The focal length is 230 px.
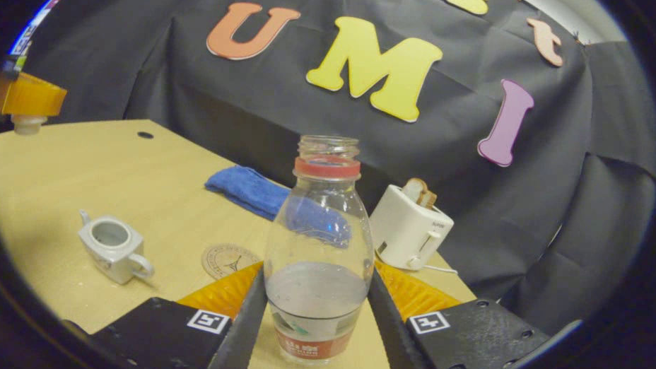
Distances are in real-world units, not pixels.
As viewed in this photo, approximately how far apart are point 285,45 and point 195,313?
837 mm

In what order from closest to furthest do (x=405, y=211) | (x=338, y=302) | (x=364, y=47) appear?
(x=338, y=302)
(x=405, y=211)
(x=364, y=47)

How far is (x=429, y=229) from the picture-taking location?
1.398 feet

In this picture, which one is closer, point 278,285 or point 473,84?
point 278,285

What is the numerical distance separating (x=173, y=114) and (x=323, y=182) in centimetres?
97.0

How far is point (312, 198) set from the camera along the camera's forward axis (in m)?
0.11

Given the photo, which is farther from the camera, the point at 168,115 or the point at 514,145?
the point at 168,115

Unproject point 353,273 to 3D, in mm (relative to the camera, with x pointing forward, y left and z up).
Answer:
(111, -14, -53)

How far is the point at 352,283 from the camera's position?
0.11 m

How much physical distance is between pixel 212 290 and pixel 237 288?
0.01m

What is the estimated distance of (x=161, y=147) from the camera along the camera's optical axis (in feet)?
1.81

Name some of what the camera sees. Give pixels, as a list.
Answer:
- lidless teapot (110, 247)
- lid (28, 124)
- uncapped water bottle (319, 256)

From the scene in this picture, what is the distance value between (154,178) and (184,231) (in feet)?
0.65

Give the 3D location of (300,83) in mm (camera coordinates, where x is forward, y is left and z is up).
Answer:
(644, 84, 357)

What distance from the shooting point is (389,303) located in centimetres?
9.5

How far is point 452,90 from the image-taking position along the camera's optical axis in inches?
21.73

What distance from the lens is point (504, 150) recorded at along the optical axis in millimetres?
522

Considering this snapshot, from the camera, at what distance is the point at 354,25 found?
57.5cm
